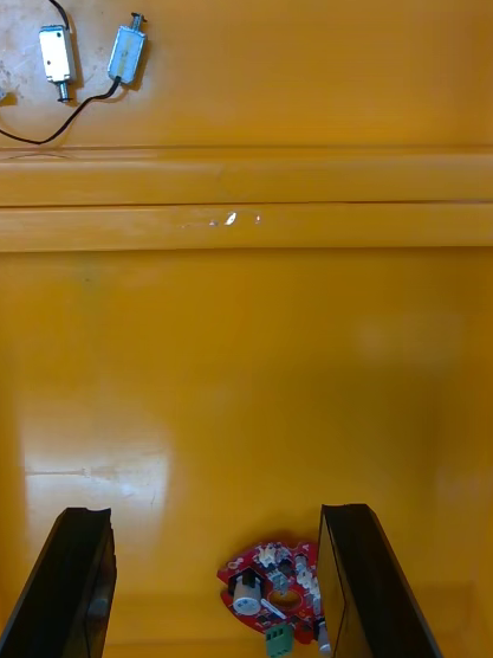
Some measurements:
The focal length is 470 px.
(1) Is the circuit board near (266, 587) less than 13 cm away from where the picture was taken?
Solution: nope
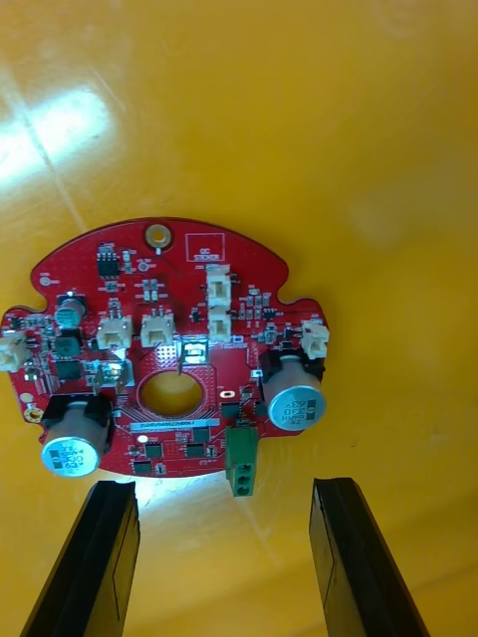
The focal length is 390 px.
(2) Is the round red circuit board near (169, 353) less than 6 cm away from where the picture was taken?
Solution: nope
